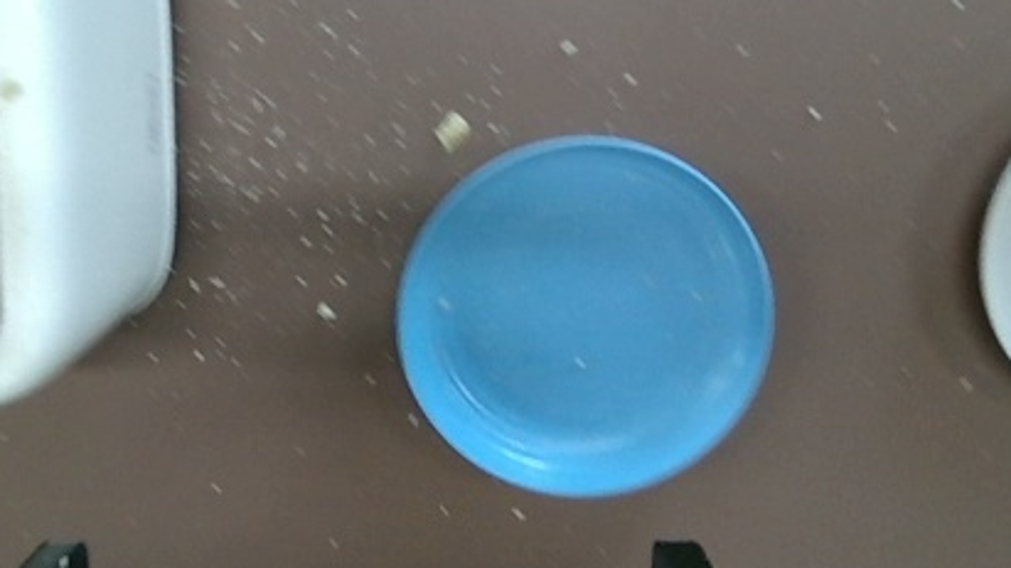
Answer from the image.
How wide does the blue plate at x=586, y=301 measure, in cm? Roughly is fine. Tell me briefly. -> The blue plate at x=586, y=301 is approximately 20 cm in width.
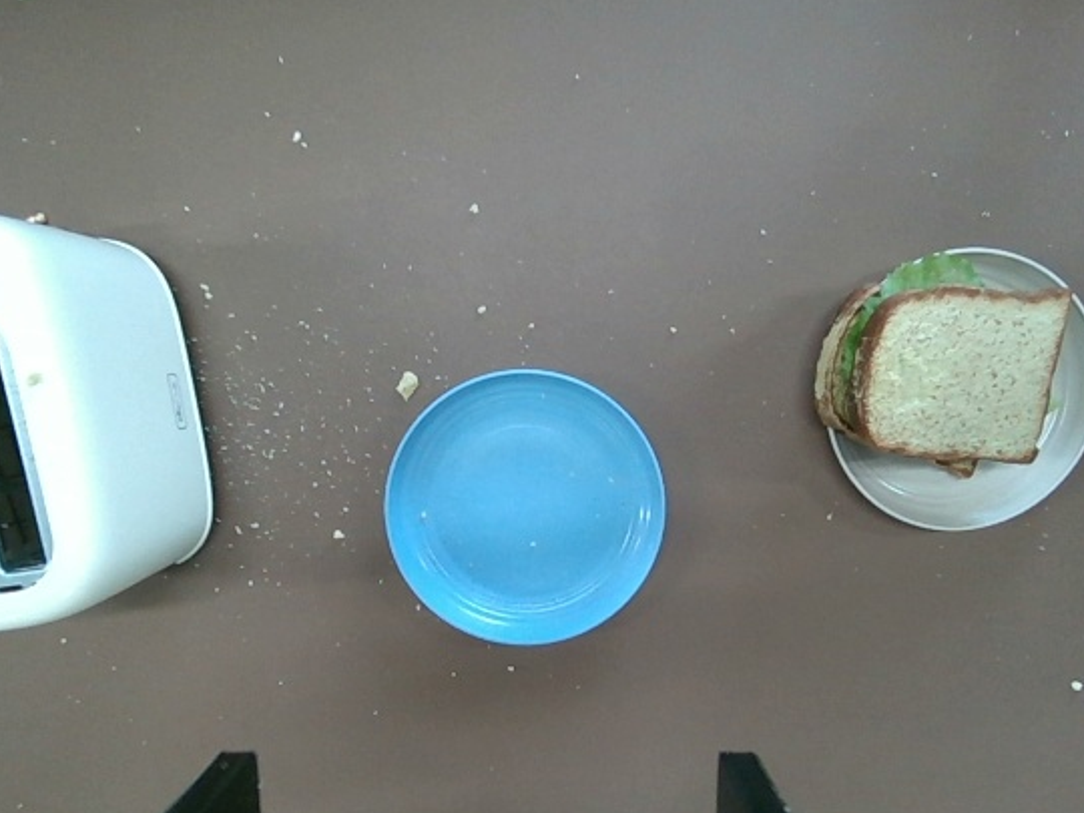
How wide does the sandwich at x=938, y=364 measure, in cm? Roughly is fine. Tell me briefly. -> The sandwich at x=938, y=364 is approximately 14 cm in width.
